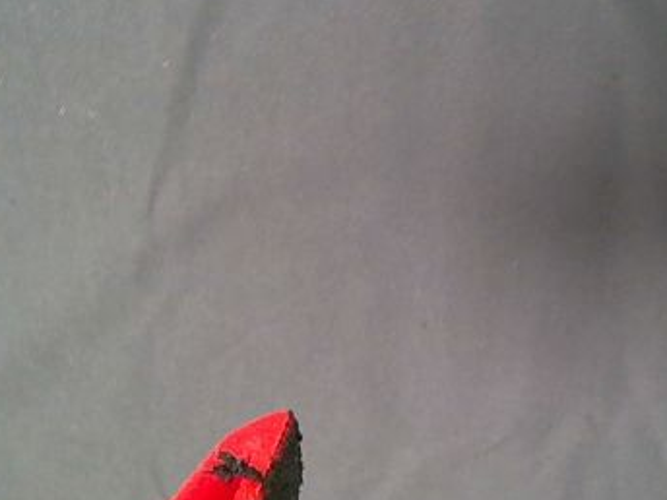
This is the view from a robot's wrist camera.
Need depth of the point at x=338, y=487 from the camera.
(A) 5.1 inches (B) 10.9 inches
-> (B)
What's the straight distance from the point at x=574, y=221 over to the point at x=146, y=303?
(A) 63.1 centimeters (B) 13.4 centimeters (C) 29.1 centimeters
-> (B)
